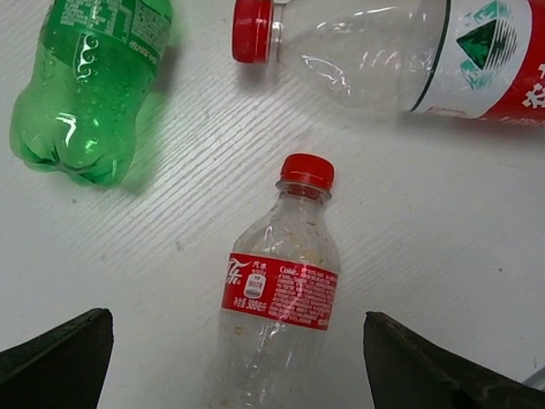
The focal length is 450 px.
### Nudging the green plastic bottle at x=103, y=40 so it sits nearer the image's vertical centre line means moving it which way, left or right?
right

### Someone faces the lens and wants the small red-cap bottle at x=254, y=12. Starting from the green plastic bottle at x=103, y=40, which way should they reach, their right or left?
left

